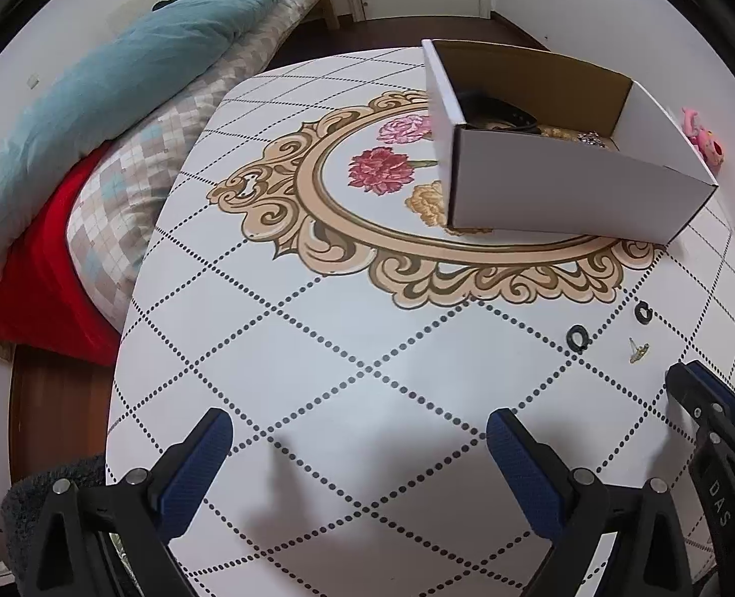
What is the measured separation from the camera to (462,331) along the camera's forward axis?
0.483 ft

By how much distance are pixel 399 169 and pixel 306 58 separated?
1.615 m

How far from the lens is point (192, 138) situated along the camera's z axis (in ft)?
1.024

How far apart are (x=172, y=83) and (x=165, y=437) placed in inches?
17.16

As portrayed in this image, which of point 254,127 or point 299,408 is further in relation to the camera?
point 254,127

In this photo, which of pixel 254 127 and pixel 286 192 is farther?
pixel 254 127

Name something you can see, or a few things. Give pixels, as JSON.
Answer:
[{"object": "rings", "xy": [578, 338]}, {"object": "teal quilt", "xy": [92, 108]}, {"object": "earring", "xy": [637, 352]}]

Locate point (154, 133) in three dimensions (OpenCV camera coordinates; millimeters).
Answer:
(-255, -208, 272)

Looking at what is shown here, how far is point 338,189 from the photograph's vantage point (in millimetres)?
196

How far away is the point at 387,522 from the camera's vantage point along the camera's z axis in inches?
4.53

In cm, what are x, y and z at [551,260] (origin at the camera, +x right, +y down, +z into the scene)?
(10.5, -2.3, 15.5)

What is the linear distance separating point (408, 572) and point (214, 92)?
550 mm

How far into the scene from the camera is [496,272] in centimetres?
15.7

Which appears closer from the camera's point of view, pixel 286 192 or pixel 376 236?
pixel 376 236

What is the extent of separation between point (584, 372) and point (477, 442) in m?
0.068

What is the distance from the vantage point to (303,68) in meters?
0.296

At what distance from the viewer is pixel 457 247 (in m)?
0.166

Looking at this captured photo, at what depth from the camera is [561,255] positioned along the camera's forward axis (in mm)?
155
